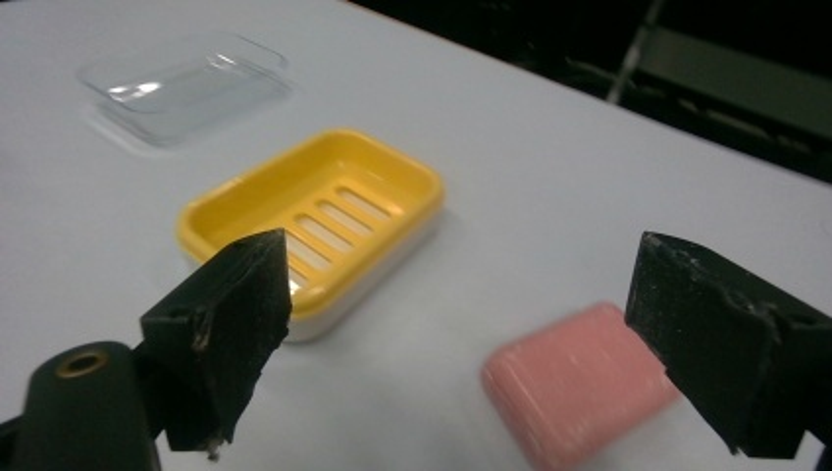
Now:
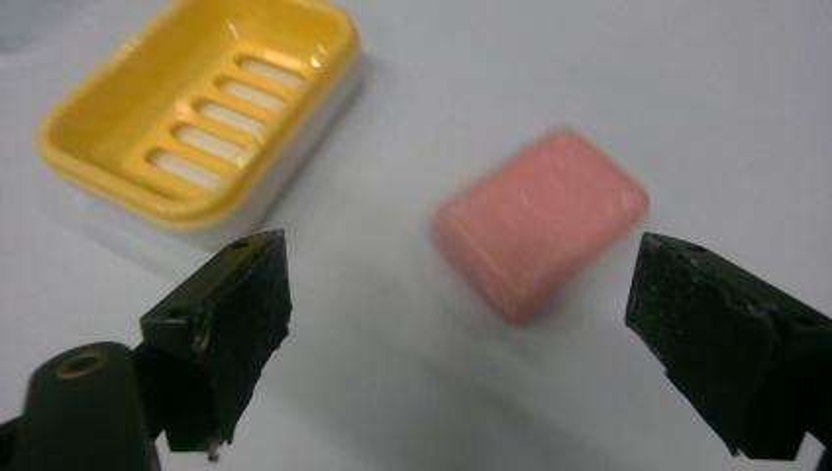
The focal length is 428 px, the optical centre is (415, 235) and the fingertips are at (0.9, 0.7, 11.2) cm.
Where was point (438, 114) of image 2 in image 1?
[497, 269]
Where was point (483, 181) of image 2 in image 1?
[536, 335]
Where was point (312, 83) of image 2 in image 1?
[397, 221]
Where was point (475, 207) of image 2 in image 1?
[528, 355]
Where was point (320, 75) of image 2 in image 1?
[407, 217]
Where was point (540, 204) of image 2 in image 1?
[587, 366]
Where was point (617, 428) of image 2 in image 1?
out of view
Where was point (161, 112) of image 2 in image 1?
[269, 218]
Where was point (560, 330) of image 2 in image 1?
out of view
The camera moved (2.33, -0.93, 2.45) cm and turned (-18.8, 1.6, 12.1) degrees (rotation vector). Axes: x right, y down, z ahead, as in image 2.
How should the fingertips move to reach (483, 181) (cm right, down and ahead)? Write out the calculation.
In image 1: (536, 335)
Lens distortion: small
With the camera's turn undone = (536, 335) rotated by (18.8, -1.6, -12.1) degrees = (525, 168)
Shift in x = 525 − 483 = 42 px
Pixels from centre = 525 − 415 = 110 px
Depth = (focal length × move right − pixels from centre × move ahead) / shift = (428 × 2.33 − 110 × 2.45) / 42 = (997.24 − 269.5) / 42 = 727.74 / 42 = 17.3 cm
Right of the camera = (x − centre x) × depth / focal length = (483 − 415) × 17.3 / 428 = 2.7 cm
Down from the camera = (y − centre y) × depth / focal length = (181 − 235) × 17.3 / 428 = -2.2 cm
Offset = (right, down, depth) − fingertips = (2.7, -2.2, 17.3) − (0.9, 0.7, 11.2) = (1.8, -2.9, 6.1) cm
If I closed now, would that point be between the fingertips? no
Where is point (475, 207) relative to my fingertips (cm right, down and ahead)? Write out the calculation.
In image 1: (528, 355)
Lens distortion: small
With the camera's turn undone = (528, 355) rotated by (18.8, -1.6, -12.1) degrees = (520, 188)
Shift in x = 520 − 475 = 45 px
Pixels from centre = 520 − 415 = 105 px
Depth = (focal length × move right − pixels from centre × move ahead) / shift = (428 × 2.33 − 105 × 2.45) / 45 = (997.24 − 257.25) / 45 = 739.99 / 45 = 16.4 cm
Right of the camera = (x − centre x) × depth / focal length = (475 − 415) × 16.4 / 428 = 2.3 cm
Down from the camera = (y − centre y) × depth / focal length = (207 − 235) × 16.4 / 428 = -1.1 cm
Offset = (right, down, depth) − fingertips = (2.3, -1.1, 16.4) − (0.9, 0.7, 11.2) = (1.4, -1.8, 5.2) cm
If I closed now, would that point be between the fingertips? no
